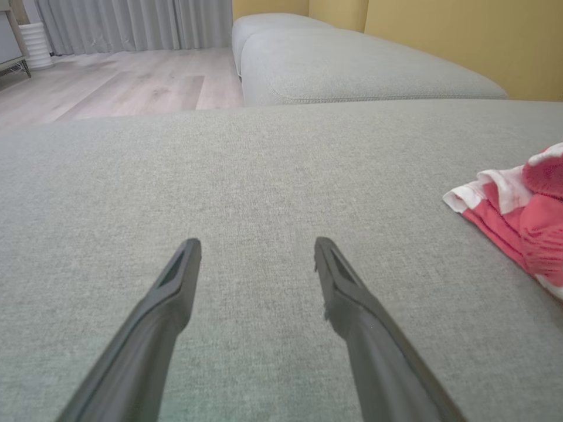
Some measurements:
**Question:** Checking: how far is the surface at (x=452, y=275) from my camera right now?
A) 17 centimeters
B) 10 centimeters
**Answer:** A

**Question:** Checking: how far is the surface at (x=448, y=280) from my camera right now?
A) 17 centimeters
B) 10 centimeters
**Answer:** A

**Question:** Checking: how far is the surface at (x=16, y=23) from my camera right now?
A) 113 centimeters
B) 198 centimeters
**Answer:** B

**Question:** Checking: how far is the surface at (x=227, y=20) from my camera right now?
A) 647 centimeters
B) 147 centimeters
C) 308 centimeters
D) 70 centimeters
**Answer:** C

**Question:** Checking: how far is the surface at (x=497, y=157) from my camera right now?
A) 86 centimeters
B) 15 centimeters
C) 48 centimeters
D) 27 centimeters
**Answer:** D

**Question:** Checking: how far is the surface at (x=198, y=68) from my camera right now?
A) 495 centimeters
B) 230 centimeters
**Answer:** B

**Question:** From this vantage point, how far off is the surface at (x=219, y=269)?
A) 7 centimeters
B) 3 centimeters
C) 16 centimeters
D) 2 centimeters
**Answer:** C

